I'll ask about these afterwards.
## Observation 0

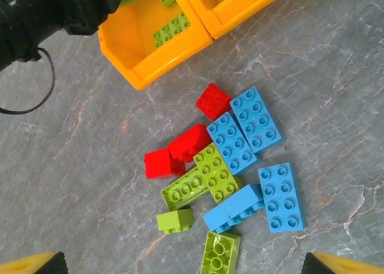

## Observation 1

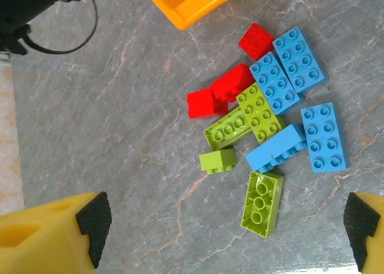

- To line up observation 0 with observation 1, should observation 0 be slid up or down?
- up
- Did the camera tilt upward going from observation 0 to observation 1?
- no
